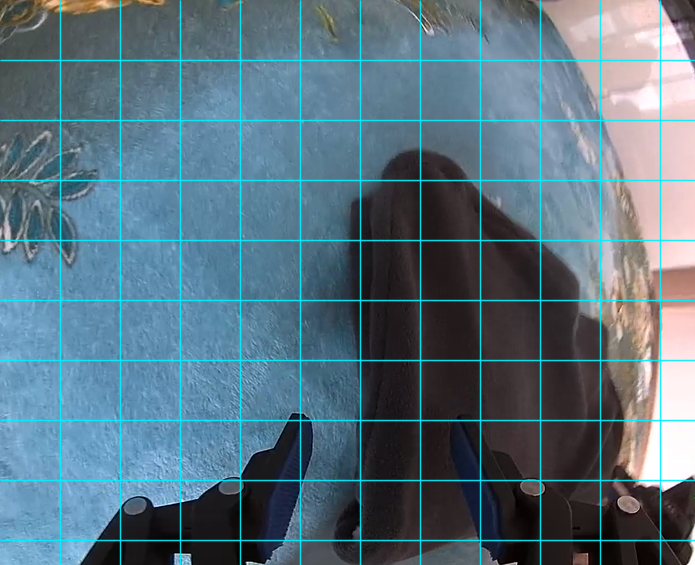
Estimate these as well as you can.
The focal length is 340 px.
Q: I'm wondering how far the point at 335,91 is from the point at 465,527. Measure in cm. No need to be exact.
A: 27 cm
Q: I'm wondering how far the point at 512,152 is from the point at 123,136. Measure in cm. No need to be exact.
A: 37 cm
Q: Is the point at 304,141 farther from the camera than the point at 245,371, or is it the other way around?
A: the point at 304,141
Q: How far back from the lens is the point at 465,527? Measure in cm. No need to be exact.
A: 13 cm
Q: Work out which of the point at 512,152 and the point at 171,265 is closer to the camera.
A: the point at 171,265
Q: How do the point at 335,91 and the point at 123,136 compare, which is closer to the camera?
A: the point at 123,136
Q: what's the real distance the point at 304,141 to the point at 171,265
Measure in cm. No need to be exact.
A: 10 cm
